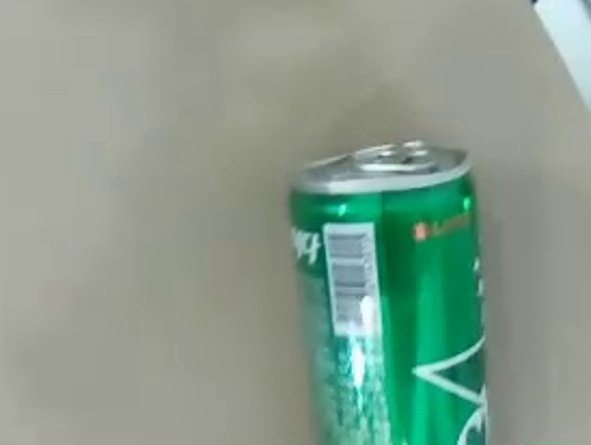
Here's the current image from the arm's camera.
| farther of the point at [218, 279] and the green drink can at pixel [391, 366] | the point at [218, 279] |
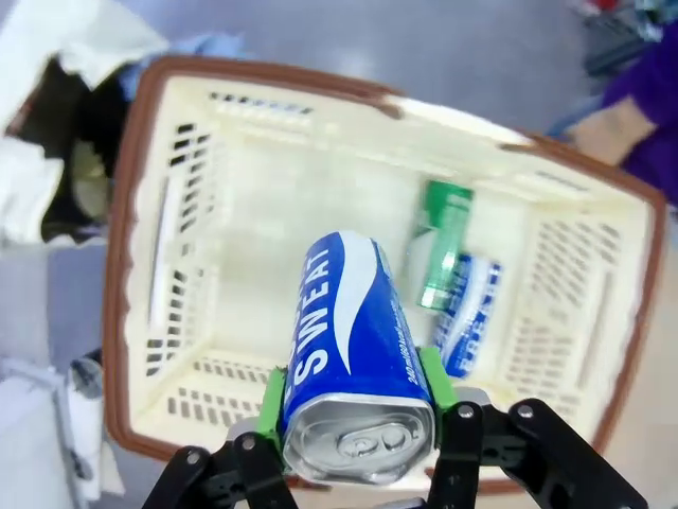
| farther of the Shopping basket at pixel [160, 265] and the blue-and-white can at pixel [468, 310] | the blue-and-white can |
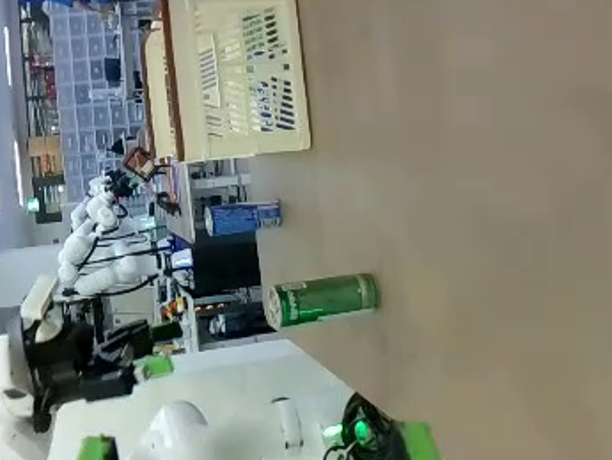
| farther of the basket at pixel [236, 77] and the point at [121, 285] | the point at [121, 285] |
